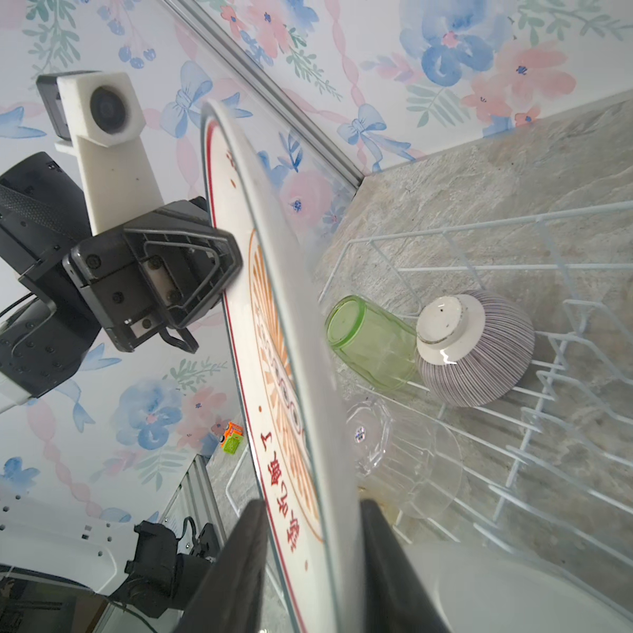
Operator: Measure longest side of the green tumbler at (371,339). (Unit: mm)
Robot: approx. 115 mm
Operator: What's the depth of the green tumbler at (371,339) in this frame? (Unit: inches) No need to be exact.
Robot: approx. 15 in
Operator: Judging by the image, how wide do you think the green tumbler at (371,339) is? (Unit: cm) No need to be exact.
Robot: approx. 7 cm
